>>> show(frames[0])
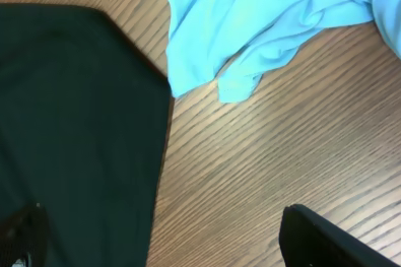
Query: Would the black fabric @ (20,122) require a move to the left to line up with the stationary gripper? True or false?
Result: false
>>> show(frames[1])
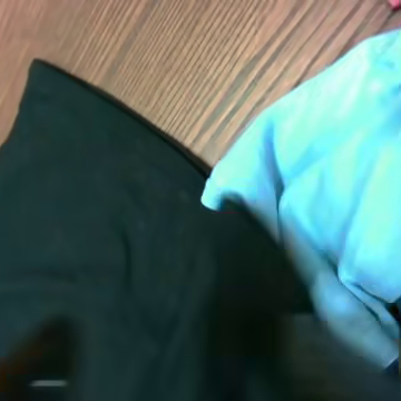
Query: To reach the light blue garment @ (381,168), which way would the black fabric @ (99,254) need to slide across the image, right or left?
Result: right
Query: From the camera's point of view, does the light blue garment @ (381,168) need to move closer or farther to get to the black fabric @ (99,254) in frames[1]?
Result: farther
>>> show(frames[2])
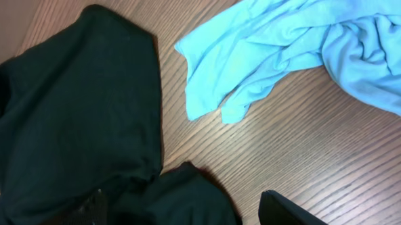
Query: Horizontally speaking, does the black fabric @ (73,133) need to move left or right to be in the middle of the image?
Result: right
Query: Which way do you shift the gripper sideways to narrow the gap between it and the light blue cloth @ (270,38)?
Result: right
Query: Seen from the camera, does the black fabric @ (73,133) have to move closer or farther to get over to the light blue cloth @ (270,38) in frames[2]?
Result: closer
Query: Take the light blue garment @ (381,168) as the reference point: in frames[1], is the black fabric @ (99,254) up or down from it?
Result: down
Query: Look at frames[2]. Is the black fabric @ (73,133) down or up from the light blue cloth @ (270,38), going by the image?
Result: down
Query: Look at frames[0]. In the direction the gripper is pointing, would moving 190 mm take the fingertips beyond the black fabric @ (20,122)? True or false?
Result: false
